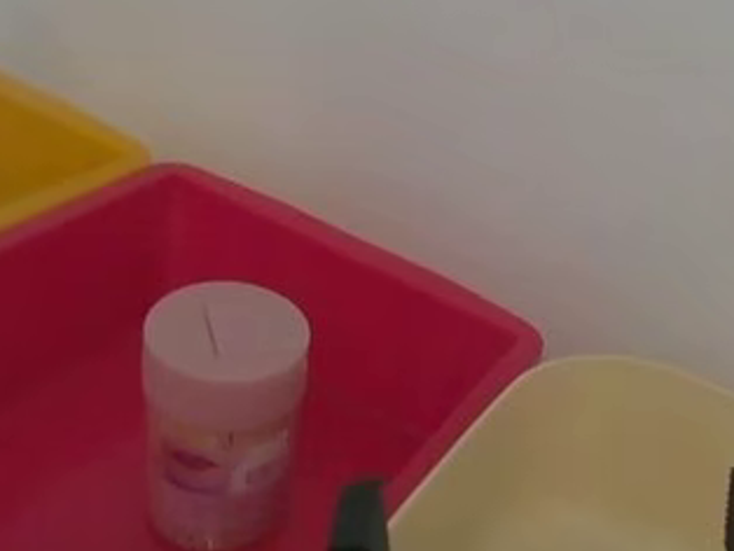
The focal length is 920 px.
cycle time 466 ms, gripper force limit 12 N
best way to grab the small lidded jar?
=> From above, fingers around the lid's sides.
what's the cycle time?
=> 466 ms
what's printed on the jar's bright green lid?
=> The lid isn't green, it's pale pinkish-white with a dark line on top.
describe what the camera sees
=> A small jar with a pale lid stands in a red bin, with a yellow bin to the left and a cream container to the right, against a plain pale surface.
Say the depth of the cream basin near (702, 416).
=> 12.2 in
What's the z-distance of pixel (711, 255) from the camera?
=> 13.9 in
